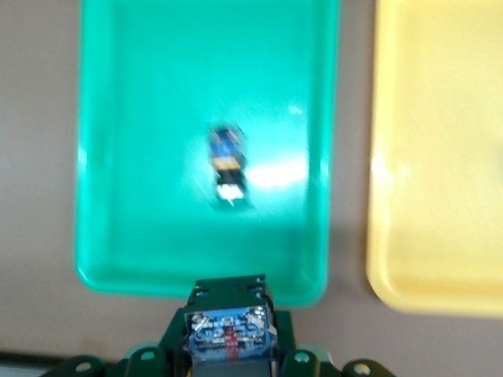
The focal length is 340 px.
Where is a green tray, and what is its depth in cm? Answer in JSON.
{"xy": [178, 64], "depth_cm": 35.6}
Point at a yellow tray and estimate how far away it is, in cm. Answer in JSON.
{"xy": [454, 208], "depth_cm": 33.7}
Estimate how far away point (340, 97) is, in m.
0.343
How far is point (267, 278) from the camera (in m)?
0.353
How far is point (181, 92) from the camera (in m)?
0.357
